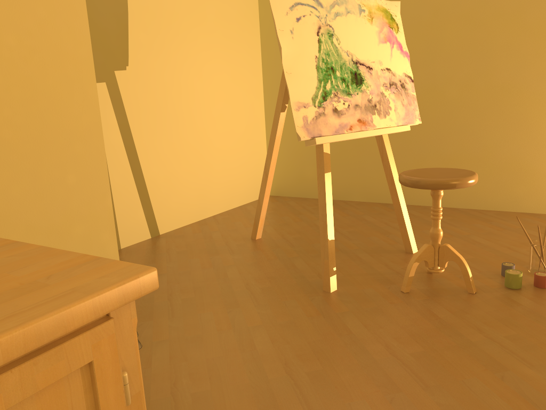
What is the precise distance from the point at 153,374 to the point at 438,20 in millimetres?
3223

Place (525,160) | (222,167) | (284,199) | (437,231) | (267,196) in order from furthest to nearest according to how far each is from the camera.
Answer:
1. (284,199)
2. (222,167)
3. (525,160)
4. (267,196)
5. (437,231)

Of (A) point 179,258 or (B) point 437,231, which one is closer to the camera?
(B) point 437,231

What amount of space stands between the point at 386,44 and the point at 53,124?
1984 millimetres

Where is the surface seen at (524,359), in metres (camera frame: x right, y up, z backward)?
(0.87, -0.53, -1.63)

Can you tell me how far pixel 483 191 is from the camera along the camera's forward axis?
366cm

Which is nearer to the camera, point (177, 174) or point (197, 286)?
point (197, 286)

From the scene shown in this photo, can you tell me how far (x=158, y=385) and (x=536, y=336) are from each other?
139cm

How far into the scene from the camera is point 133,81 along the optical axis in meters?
3.18

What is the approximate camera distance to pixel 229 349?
1.81 m

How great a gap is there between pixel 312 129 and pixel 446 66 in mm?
1965

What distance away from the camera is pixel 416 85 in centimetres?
376

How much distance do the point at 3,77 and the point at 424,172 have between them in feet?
5.92

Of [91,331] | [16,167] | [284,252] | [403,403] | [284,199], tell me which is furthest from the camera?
[284,199]

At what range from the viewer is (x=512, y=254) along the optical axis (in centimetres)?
266

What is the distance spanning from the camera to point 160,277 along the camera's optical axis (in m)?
2.61

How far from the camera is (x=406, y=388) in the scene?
1505mm

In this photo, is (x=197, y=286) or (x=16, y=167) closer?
(x=16, y=167)

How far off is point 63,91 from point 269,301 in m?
1.35

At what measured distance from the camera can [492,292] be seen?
2.18 metres

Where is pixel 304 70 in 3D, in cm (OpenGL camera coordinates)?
(15, 62, -218)

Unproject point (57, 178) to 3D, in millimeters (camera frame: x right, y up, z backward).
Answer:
(-563, 69, -1236)

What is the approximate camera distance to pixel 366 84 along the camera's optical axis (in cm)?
248
